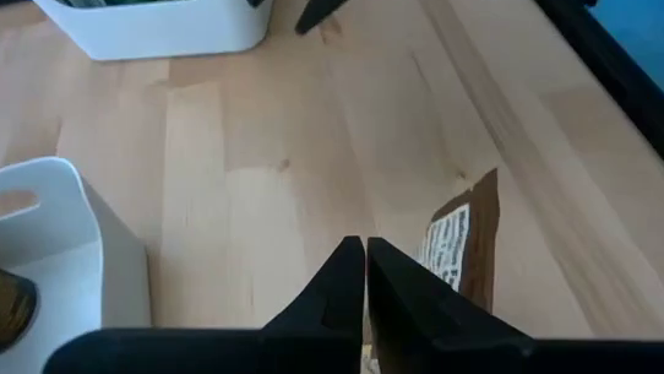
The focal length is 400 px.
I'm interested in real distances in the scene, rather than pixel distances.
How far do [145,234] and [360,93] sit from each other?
0.190 meters

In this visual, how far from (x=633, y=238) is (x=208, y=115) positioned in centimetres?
30.0

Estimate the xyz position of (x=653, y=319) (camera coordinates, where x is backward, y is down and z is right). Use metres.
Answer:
(-0.211, 0.069, 0.167)

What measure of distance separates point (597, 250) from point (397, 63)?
0.639 ft

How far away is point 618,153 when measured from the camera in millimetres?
264

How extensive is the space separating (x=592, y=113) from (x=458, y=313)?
0.924 ft

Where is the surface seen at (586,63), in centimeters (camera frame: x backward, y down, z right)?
(-31.5, -9.7, 19.9)

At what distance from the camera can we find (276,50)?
349 millimetres

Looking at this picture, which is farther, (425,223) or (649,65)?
(649,65)

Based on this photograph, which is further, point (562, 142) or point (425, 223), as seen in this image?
point (562, 142)

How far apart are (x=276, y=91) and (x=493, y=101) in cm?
16.8

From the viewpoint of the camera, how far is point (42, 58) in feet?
1.251

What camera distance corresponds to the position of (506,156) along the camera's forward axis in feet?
0.891

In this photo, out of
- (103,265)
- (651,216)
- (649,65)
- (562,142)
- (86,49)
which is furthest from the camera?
(86,49)

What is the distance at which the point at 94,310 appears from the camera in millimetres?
236

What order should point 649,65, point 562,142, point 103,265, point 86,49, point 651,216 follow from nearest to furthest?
point 103,265 → point 651,216 → point 562,142 → point 649,65 → point 86,49

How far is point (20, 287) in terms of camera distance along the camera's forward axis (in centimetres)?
23.0

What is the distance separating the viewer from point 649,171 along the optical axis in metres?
0.256

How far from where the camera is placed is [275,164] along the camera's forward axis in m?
0.286

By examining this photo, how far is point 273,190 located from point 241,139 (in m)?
0.055

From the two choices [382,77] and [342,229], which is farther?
[382,77]

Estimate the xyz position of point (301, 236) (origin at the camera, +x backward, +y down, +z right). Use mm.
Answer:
(-255, 31, -20)

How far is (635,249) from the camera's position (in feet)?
0.758
